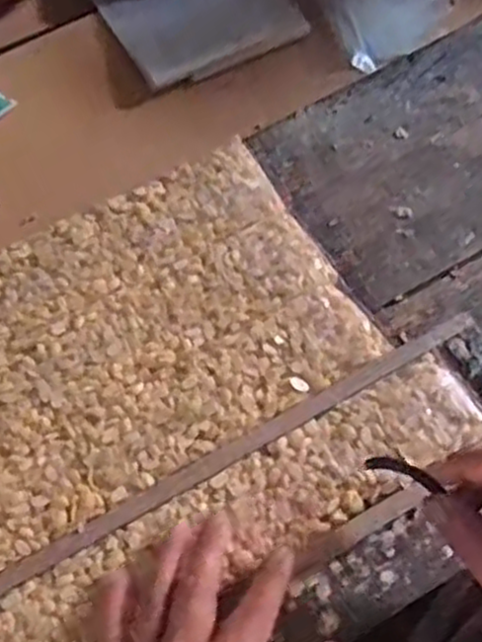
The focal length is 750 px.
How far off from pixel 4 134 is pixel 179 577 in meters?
0.394

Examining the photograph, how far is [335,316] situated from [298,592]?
7.00 inches

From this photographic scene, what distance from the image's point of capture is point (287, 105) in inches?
24.41

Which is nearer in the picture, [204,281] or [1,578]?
[1,578]

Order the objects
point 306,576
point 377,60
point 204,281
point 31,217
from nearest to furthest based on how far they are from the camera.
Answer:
point 306,576 < point 204,281 < point 31,217 < point 377,60

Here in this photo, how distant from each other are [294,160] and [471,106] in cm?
14.9

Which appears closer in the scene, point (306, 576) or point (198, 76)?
point (306, 576)

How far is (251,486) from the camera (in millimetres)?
443

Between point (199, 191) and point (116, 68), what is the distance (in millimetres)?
176

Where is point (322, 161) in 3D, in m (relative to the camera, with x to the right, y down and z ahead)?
(0.061, -0.119, 0.590)

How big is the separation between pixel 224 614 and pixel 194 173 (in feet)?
0.999

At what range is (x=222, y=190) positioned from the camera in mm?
534

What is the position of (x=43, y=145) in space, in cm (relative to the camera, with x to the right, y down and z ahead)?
(-15.9, -14.0, 61.2)

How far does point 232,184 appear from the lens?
0.537m

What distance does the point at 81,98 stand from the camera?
0.629 m

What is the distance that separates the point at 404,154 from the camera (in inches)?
23.57

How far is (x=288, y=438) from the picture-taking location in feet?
1.504

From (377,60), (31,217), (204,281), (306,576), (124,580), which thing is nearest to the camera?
(124,580)

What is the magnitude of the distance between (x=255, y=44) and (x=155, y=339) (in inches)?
11.40

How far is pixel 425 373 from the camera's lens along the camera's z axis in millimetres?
480

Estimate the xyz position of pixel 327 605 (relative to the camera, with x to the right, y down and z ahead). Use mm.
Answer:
(54, 177, 451)

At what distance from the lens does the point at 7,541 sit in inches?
16.44

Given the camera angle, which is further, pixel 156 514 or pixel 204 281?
pixel 204 281
